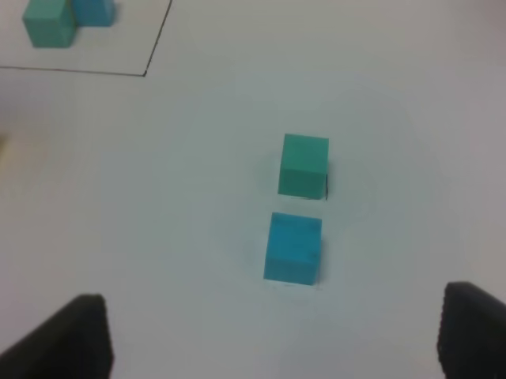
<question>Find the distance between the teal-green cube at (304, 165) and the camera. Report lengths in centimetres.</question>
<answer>I'd estimate 40cm.</answer>
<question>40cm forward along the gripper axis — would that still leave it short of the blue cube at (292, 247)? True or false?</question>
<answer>False</answer>
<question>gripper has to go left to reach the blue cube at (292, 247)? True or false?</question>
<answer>False</answer>
